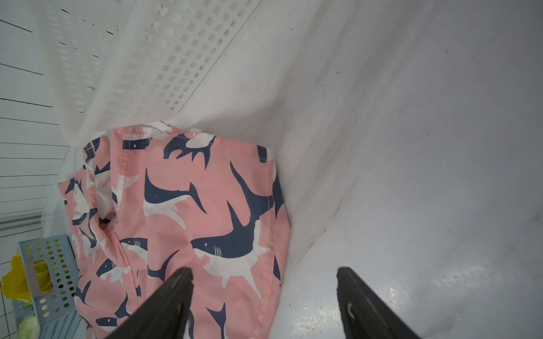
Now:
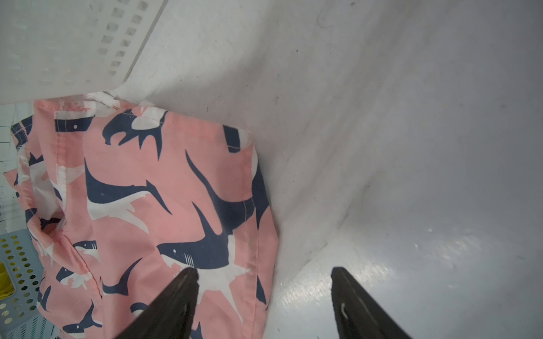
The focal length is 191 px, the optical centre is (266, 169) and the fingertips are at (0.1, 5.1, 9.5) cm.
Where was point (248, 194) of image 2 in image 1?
[270, 192]
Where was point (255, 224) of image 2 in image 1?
[274, 214]
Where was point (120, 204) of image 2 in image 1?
[168, 205]
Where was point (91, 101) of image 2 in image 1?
[148, 127]
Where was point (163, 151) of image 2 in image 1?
[210, 163]
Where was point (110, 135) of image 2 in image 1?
[169, 152]
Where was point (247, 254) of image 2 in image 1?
[268, 235]
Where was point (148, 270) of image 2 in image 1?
[182, 262]
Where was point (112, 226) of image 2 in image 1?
[160, 221]
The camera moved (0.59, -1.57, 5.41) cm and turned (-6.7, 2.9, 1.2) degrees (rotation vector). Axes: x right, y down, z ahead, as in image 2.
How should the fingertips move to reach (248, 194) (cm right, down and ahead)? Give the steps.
Same point in image 1: (270, 192)
Lens distortion: small
With the camera's turn undone = (270, 192) rotated by (6.7, -2.9, -1.2) degrees = (261, 170)
Parallax in y = 170 − 194 = -24 px
Pixels from centre = 170 − 169 = 1 px
Depth = (focal length × move down − pixels from centre × move ahead) / parallax = (191 × (-1.57) − 1 × 5.41) / (-24) = (-299.87 − 5.41) / (-24) = -305.28 / (-24) = 12.7 cm
Right of the camera = (x − centre x) × depth / focal length = (248 − 266) × 12.7 / 191 = -1.2 cm
Down from the camera = (y − centre y) × depth / focal length = (194 − 169) × 12.7 / 191 = 1.7 cm
Offset = (right, down, depth) − fingertips = (-1.2, 1.7, 12.7) − (0.1, 5.1, 9.5) = (-1.3, -3.4, 3.2) cm
Between the fingers? no
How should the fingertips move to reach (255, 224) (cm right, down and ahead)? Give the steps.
Same point in image 1: (274, 214)
Lens distortion: small
With the camera's turn undone = (274, 214) rotated by (6.7, -2.9, -1.2) degrees = (265, 191)
Parallax in y = 191 − 224 = -33 px
Pixels from centre = 191 − 169 = 22 px
Depth = (focal length × move down − pixels from centre × move ahead) / parallax = (191 × (-1.57) − 22 × 5.41) / (-33) = (-299.87 − 119.02) / (-33) = -418.89 / (-33) = 12.7 cm
Right of the camera ≈ -0.7 cm
Down from the camera ≈ 3.4 cm
Offset = (right, down, depth) − fingertips = (-0.7, 3.4, 12.7) − (0.1, 5.1, 9.5) = (-0.8, -1.7, 3.2) cm
Between the fingers? no
